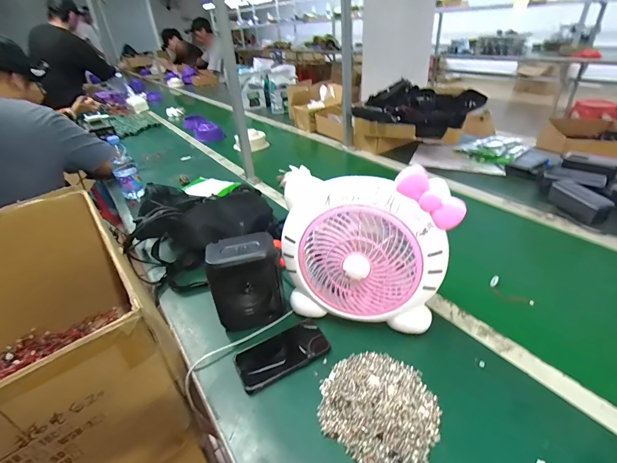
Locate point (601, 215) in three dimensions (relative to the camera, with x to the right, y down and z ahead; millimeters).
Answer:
(654, -37, 729)

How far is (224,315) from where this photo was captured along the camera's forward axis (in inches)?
22.27

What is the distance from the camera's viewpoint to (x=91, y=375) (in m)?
0.423

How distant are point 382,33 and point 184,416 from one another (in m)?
2.625

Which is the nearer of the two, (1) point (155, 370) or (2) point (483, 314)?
(1) point (155, 370)

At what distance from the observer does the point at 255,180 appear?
3.487ft

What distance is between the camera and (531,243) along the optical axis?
943 millimetres

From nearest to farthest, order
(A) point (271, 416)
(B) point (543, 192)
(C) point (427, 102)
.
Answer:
(A) point (271, 416) → (B) point (543, 192) → (C) point (427, 102)

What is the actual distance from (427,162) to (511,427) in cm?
84.0

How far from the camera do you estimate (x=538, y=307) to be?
94.9cm

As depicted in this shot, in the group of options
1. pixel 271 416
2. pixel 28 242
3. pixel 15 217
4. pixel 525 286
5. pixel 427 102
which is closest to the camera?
pixel 271 416

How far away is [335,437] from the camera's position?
42.0 centimetres

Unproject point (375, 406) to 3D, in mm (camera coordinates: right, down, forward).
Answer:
(88, 230, 429)

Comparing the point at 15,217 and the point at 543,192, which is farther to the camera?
the point at 543,192

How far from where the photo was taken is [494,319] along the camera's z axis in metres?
1.030

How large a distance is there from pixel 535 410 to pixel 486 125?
2.232 metres

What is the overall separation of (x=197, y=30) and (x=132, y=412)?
100.03 inches

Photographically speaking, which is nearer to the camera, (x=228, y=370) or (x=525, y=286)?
(x=228, y=370)

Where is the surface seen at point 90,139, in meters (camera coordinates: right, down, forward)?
(-0.680, -0.286, 1.018)

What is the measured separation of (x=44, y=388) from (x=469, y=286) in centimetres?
108.9

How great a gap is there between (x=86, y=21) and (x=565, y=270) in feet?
7.991

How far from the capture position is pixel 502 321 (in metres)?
1.017

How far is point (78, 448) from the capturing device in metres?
0.449
